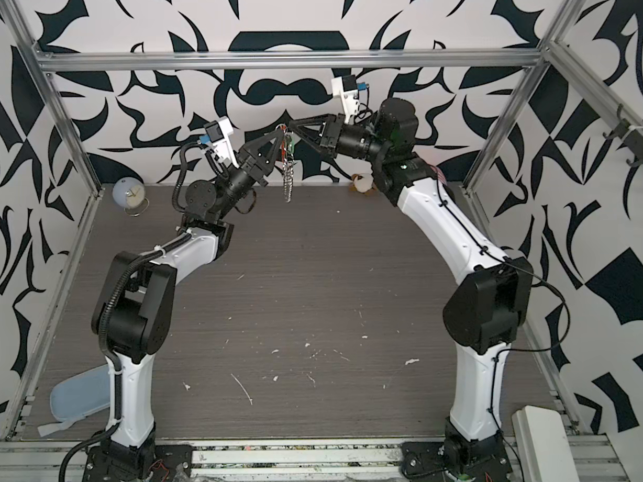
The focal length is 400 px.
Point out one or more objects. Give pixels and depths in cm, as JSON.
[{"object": "aluminium frame", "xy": [522, 54], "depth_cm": 96.8}]
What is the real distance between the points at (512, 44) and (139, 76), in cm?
92.5
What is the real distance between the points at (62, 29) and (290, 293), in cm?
82.7
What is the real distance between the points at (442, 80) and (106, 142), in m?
0.942
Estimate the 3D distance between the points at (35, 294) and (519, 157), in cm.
129.8
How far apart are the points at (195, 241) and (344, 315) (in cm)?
46.3
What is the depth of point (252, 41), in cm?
94.8
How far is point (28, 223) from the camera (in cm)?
95.5
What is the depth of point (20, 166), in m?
0.919
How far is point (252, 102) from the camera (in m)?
1.072
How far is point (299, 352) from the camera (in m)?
0.905
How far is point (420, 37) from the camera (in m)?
0.942
